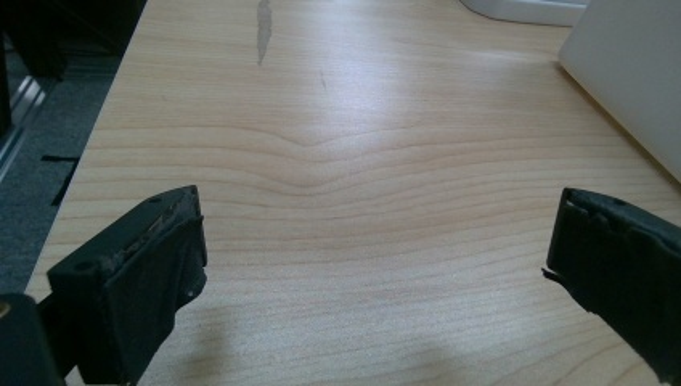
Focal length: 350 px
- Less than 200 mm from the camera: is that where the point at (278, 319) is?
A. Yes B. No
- A
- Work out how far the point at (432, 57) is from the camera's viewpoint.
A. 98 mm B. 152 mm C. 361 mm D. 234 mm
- D
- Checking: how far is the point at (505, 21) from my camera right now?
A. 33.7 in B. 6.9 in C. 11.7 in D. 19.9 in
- C
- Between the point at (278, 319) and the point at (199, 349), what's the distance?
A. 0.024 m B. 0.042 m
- A
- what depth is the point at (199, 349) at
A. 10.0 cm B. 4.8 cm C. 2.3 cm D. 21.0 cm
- A
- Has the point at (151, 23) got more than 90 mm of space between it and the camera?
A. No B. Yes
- B
